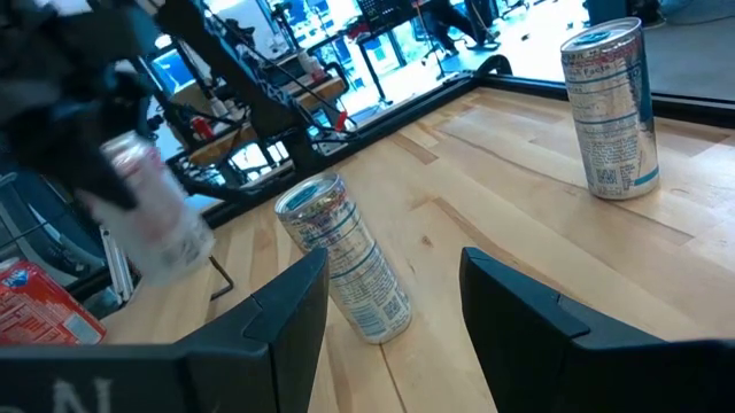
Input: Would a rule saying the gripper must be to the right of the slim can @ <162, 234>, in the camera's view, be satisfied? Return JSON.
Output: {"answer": "yes"}
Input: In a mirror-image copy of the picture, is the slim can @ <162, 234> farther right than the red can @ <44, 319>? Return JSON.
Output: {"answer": "no"}
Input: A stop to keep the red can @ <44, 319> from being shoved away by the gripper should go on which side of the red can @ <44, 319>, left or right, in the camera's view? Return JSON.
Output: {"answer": "left"}
